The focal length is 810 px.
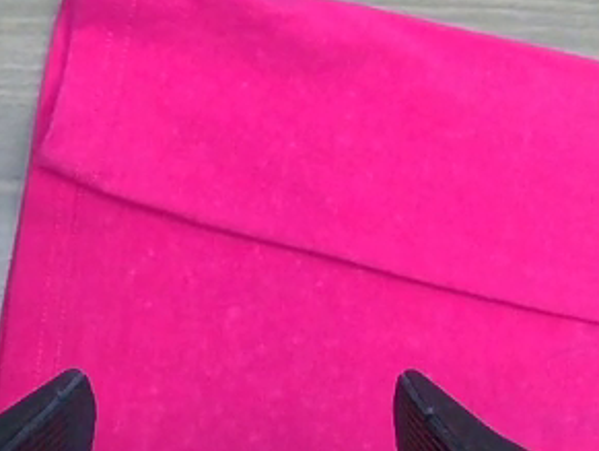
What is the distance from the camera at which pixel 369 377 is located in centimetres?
30.9

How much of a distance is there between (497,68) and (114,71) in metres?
0.158

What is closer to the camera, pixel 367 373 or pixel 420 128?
pixel 367 373

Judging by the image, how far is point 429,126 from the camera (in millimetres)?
335

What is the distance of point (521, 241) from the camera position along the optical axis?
332 mm

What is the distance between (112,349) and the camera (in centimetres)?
29.2

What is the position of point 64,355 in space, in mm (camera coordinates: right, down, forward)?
(-86, 47, 288)

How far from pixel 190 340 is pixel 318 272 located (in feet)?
0.183

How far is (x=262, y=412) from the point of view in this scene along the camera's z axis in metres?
0.298

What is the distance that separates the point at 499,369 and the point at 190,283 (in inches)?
5.01

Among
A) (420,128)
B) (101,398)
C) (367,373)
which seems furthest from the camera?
(420,128)

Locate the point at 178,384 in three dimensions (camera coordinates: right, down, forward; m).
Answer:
(-0.045, 0.059, 0.294)

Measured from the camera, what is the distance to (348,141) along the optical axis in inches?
12.86

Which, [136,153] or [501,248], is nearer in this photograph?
[136,153]

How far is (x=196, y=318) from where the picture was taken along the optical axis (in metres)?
0.301

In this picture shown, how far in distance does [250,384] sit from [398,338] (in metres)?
0.061

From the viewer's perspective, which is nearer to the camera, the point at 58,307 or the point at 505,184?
the point at 58,307

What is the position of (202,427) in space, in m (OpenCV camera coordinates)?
(-0.036, 0.075, 0.292)

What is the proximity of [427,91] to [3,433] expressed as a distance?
262 mm

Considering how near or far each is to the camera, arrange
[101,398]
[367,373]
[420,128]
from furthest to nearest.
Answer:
[420,128], [367,373], [101,398]

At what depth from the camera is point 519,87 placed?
13.69 inches

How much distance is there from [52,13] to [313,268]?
0.143 meters

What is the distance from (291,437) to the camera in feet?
0.979
